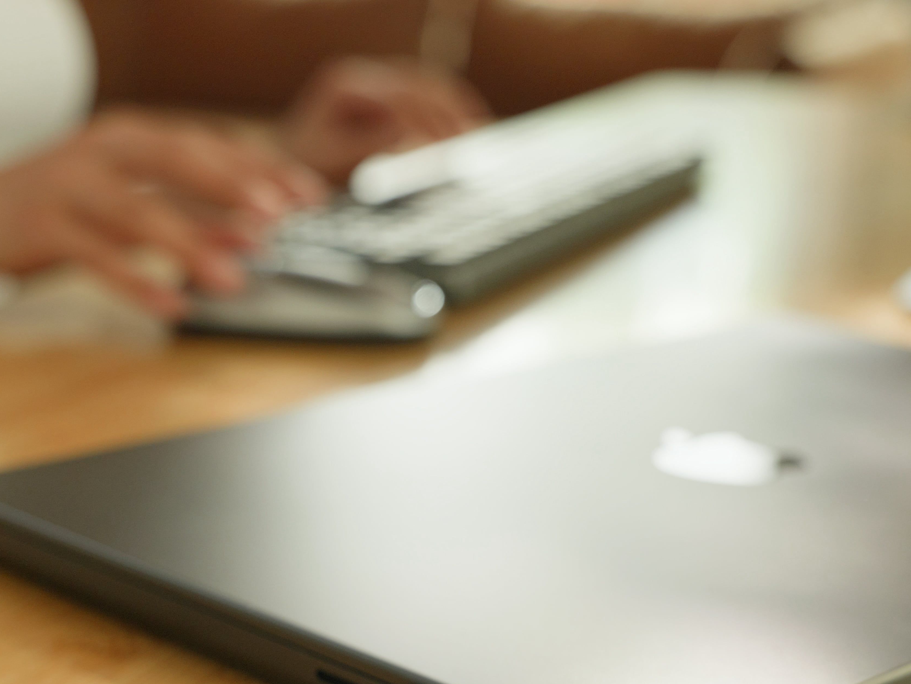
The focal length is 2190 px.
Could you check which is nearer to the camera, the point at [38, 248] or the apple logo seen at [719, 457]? The apple logo seen at [719, 457]
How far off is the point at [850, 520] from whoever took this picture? Roughly 66.3 cm
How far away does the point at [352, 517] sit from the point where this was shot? Roughly 66.4 cm
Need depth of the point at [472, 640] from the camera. Roughly 60.4 cm
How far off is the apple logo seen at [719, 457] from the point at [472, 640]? Roughly 13.9 cm
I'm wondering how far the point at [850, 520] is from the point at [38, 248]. Roughly 42.2 cm
